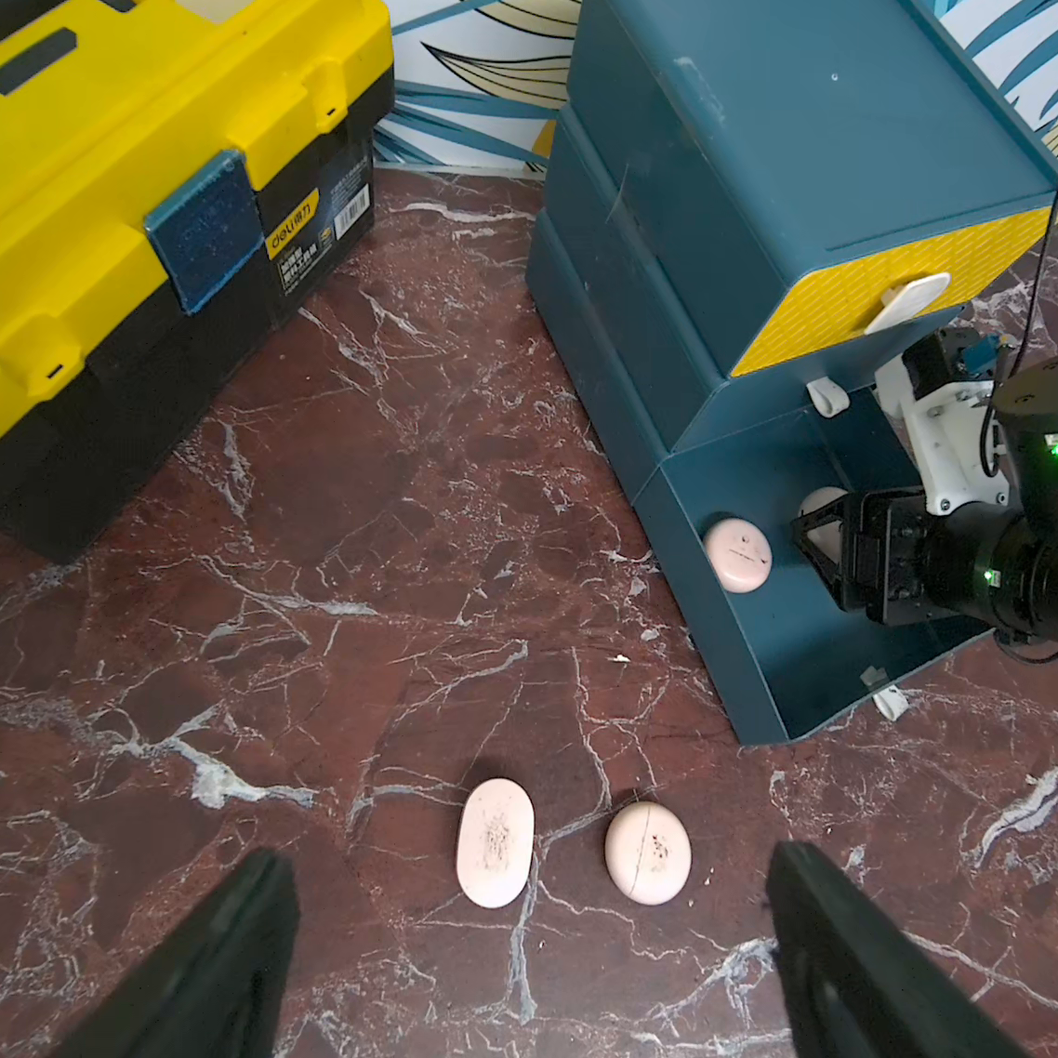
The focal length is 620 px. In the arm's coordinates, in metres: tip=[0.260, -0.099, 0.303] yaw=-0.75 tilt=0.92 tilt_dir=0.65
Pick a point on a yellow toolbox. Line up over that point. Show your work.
Yellow toolbox: at (33, 176)
Going straight down, the gripper lands at: (422, 837)
Offset right in the picture ≈ -0.189 m
Offset up in the picture ≈ 0.238 m
Picture right, in the arm's axes = (cos(yaw), sin(yaw)) = (cos(-0.75), sin(-0.75)) = (0.732, -0.682)
Picture up, in the arm's axes = (-sin(yaw), cos(yaw)) = (0.682, 0.732)
Move = offset right · picture right + offset up · picture up = -0.189 · (0.732, -0.682) + 0.238 · (0.682, 0.732) = (0.024, 0.303) m
Goal = tip + move = (0.260, -0.099) + (0.024, 0.303) = (0.284, 0.204) m
Distance to move = √(0.024² + 0.303²) = 0.304 m
Lined up before the move (within 0.02 m)? 0.304 ≥ 0.02, so no
